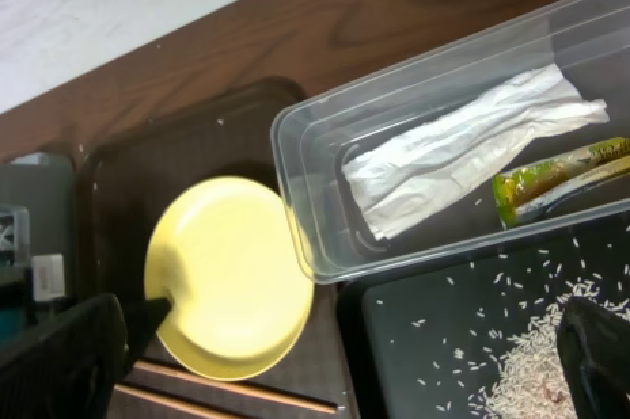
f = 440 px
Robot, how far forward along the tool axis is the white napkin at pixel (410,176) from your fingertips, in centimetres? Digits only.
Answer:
26.9
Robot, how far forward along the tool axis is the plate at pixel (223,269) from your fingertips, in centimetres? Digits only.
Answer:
28.7
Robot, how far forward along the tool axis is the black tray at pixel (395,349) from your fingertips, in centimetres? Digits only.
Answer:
20.6
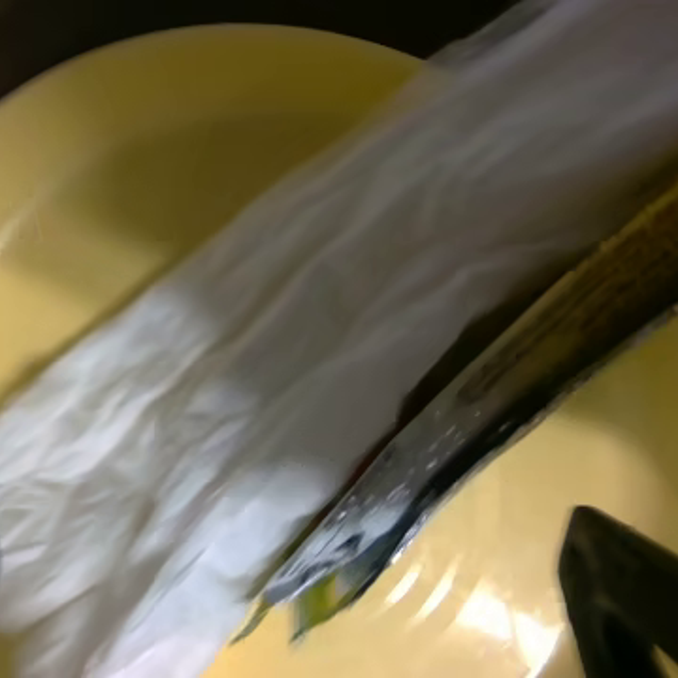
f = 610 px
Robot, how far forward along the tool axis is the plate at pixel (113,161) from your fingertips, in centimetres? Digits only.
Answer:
6.8
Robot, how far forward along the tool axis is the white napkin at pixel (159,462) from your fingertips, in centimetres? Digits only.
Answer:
4.9
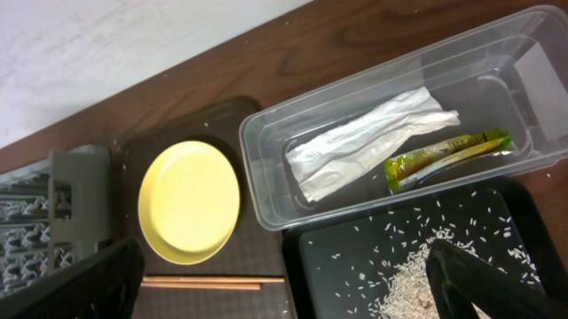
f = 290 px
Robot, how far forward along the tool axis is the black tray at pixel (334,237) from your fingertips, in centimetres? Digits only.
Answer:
22.6
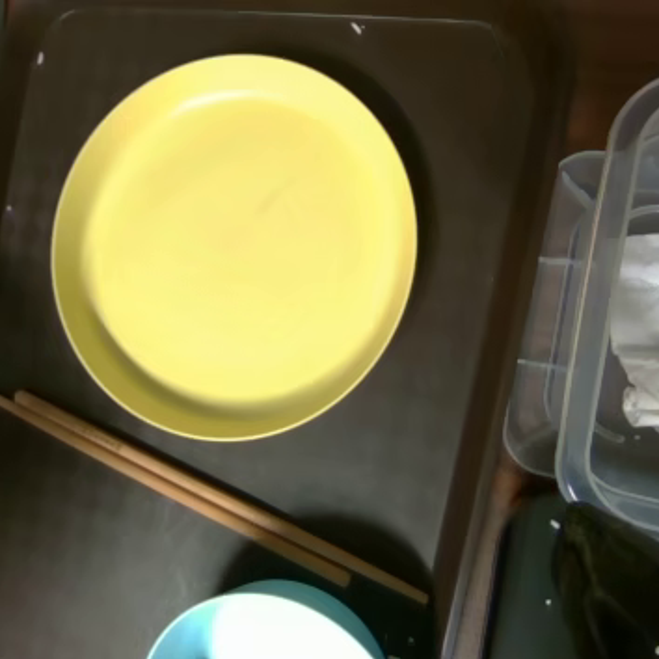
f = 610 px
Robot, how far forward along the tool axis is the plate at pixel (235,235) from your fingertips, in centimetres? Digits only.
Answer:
22.8
